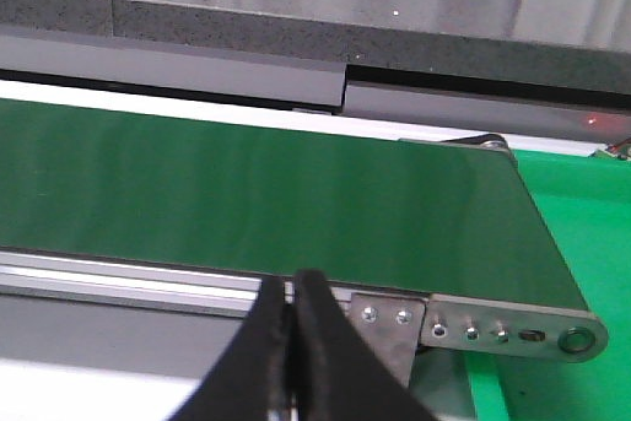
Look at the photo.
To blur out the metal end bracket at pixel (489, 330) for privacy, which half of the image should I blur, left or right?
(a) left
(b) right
(b) right

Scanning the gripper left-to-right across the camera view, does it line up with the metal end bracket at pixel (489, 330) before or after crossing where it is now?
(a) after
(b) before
(a) after

